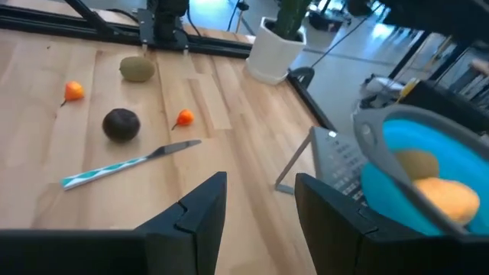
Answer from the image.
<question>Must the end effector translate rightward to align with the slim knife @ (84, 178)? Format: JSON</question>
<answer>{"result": false}</answer>
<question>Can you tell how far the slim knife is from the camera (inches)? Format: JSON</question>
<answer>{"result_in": 13.9}</answer>
